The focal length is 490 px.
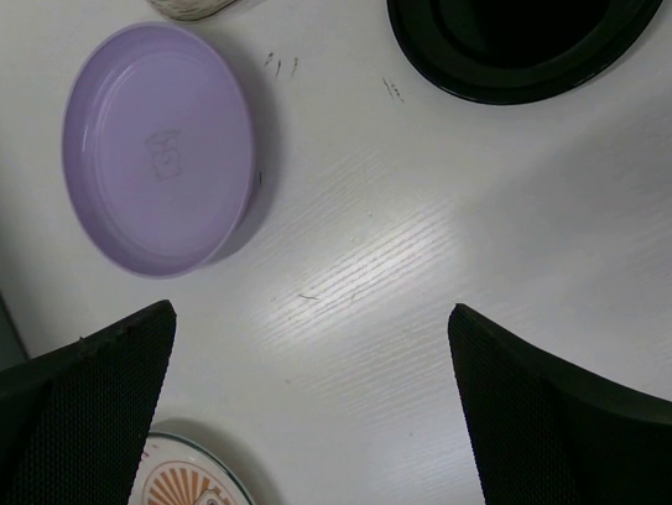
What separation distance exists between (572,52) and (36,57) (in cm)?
46.1

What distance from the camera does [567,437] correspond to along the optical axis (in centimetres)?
7.5

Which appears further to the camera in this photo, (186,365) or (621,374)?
(186,365)

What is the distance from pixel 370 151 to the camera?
33.1 cm

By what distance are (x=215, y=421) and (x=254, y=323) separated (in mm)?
102

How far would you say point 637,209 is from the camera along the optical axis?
0.272 metres

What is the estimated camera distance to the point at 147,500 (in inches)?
18.02

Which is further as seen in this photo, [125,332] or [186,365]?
[186,365]

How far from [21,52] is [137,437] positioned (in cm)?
48.7

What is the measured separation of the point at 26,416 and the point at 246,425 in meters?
0.350

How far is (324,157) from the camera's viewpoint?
0.345m

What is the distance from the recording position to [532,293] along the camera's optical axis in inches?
11.81

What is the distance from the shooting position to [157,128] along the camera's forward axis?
399mm

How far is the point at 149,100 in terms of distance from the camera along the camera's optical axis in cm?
39.9

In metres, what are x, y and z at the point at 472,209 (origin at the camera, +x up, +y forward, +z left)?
(0.027, 0.308, -0.086)

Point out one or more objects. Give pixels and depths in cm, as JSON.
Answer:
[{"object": "lavender plate", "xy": [159, 147], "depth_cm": 40.1}, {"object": "black dish", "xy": [530, 19], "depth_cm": 27.3}]

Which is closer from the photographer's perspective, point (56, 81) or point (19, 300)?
point (56, 81)

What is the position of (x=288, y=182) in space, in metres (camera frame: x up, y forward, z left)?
(0.052, 0.359, 0.035)
